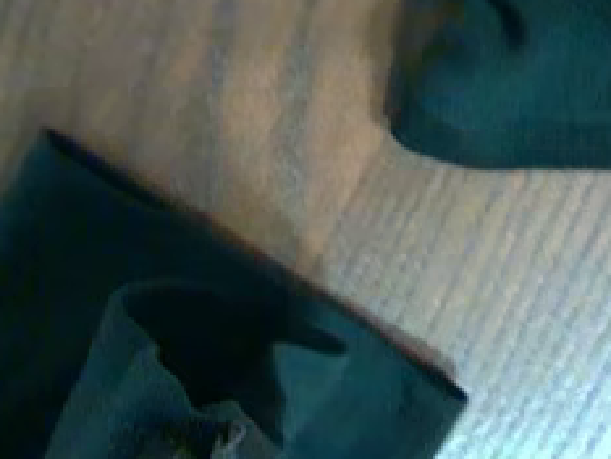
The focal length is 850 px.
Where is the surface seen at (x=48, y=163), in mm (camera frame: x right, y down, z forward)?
(-65, -17, 209)

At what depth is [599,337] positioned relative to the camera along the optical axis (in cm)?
20.5

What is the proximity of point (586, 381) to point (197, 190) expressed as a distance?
0.101m

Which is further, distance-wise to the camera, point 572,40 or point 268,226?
point 268,226

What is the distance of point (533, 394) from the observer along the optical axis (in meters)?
0.208

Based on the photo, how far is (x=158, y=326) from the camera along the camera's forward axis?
0.691 ft

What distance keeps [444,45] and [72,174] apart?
0.313 feet

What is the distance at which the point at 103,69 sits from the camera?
20.6cm

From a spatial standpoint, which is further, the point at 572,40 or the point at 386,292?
the point at 386,292

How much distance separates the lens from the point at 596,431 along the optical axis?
0.682 feet

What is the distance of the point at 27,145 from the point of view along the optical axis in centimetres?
21.0

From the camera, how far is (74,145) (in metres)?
0.209

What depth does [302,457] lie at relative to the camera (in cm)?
21.0

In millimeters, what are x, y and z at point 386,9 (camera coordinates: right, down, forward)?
(19, -52, 200)

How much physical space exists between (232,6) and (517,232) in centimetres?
8.6

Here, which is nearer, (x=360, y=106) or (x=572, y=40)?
(x=572, y=40)

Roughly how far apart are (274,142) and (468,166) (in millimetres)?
45

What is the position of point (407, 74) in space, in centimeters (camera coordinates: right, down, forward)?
(2.3, -3.6, 20.1)

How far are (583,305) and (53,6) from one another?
0.146m

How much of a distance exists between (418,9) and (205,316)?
89 millimetres

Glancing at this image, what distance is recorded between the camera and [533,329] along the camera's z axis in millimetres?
206
